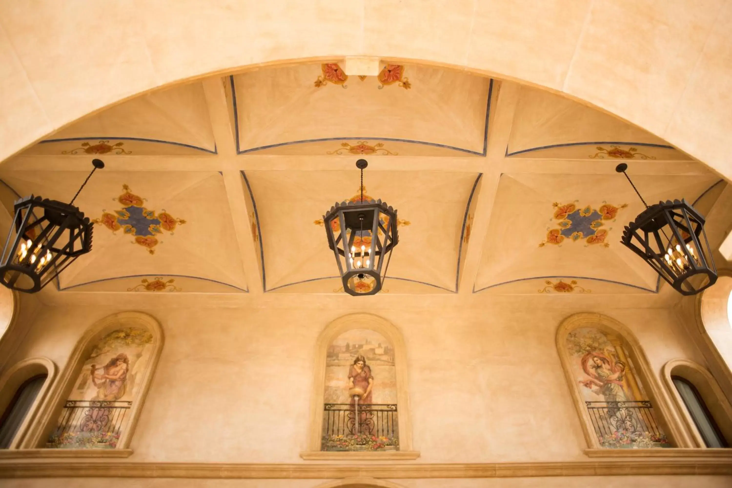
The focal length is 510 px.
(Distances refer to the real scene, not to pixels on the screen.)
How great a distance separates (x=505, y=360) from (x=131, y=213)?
6.33 m

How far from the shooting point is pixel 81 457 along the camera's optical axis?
6672mm

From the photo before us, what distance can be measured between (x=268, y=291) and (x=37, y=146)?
392 centimetres

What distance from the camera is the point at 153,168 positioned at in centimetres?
714

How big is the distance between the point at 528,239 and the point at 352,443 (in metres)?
4.24

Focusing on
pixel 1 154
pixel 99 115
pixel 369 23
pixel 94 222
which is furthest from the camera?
pixel 94 222

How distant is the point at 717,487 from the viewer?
6.52 meters

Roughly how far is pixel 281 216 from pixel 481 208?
3.17 m

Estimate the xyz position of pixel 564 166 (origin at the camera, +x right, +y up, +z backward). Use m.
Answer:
(2.79, 1.09, -7.18)

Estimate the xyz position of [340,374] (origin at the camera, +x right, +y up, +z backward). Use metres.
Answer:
(-0.40, -2.06, -8.09)

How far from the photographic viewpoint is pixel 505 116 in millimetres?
6469

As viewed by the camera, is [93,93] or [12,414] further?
[12,414]

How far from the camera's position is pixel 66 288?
843cm

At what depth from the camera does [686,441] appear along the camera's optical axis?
6.94 m

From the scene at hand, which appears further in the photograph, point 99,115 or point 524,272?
point 524,272

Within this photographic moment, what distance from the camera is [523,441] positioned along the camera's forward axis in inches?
280

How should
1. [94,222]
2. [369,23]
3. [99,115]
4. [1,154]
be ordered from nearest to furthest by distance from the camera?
[1,154] → [369,23] → [99,115] → [94,222]

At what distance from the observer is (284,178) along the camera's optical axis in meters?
7.69

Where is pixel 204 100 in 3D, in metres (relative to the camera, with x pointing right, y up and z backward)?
(-2.06, 1.83, -6.53)

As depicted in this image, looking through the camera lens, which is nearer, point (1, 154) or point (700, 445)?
point (1, 154)

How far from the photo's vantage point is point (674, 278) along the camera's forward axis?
4480 mm

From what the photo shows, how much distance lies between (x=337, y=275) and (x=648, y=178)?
16.4ft

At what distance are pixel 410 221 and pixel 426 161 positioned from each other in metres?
1.43
